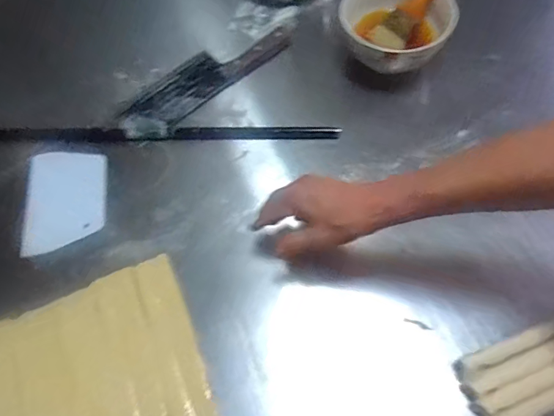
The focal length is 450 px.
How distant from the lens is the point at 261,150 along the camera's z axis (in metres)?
0.623

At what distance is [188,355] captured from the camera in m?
0.505

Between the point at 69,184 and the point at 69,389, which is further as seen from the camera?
the point at 69,184

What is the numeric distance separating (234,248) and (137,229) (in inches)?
5.03

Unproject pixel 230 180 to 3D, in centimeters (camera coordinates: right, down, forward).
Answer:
(-6.3, -3.8, 61.1)

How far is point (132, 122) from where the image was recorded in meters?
0.641

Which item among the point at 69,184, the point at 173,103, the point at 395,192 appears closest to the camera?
the point at 395,192

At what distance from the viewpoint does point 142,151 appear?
2.062 ft

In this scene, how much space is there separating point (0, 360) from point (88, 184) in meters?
0.232

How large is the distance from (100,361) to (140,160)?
0.263 metres

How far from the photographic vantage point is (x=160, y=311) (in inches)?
20.68

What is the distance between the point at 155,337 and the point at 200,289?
7.4cm

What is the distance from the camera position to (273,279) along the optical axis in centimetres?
53.8

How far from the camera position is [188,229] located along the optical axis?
57.6 centimetres

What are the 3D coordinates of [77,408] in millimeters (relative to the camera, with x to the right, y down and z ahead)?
(-213, 215, 484)

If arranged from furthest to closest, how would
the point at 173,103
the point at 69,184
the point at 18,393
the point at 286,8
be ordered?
the point at 286,8, the point at 173,103, the point at 69,184, the point at 18,393

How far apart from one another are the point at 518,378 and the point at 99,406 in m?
0.433

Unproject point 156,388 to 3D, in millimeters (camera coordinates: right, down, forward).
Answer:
(-131, 196, 493)

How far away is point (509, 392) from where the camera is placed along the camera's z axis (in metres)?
0.445

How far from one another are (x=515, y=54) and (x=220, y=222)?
1.674ft

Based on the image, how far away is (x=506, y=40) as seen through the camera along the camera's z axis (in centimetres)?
67.5

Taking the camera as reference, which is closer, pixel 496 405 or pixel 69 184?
pixel 496 405

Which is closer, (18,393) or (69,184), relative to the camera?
(18,393)
